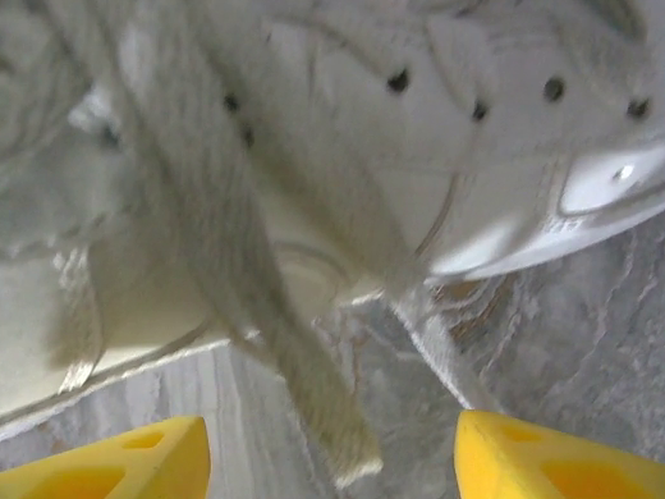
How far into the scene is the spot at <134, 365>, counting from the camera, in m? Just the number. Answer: 0.072
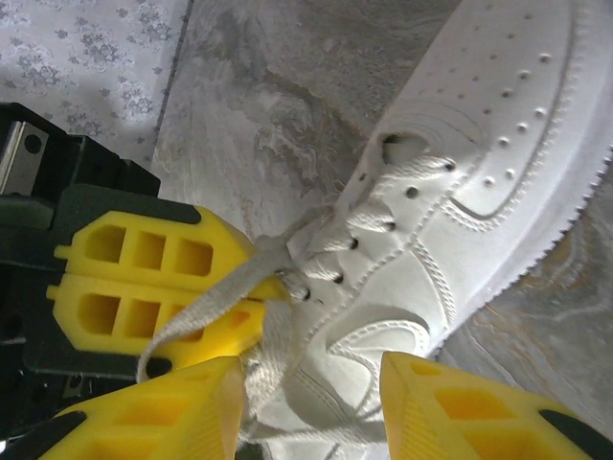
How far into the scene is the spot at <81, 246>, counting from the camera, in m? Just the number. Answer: 0.104
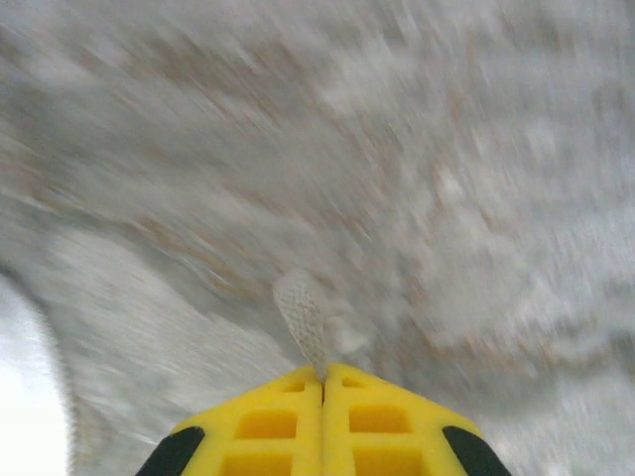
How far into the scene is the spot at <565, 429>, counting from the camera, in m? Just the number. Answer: 0.199
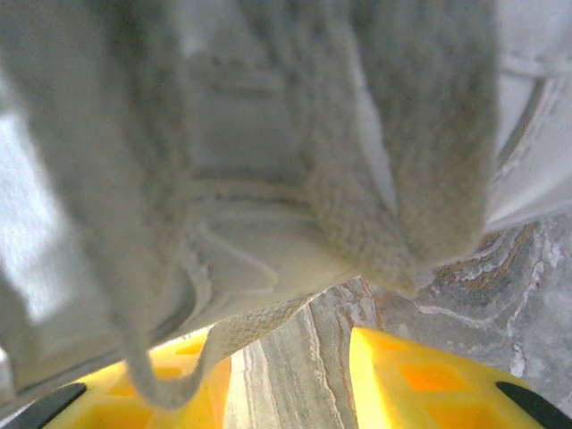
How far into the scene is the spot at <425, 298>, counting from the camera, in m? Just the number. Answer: 0.100
